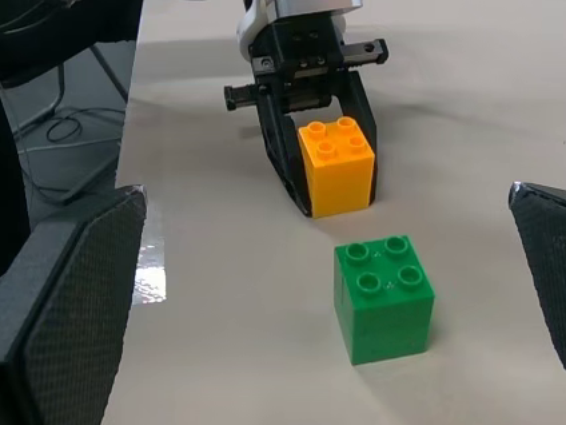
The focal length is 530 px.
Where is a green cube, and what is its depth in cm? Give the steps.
Position in the image: (382, 286)
Edge pixels: (374, 241), (395, 356)
Span in pixels = sqrt((395 - 374)**2 + (356 - 241)**2) = 117 px
Actual span ~ 4.5 cm
Depth = focal length * actual span / span in pixels = 530 * 4.5 / 117 = 20.4 cm
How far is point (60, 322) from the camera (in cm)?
6.4
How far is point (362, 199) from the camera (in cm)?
26.7
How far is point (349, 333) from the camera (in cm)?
20.1
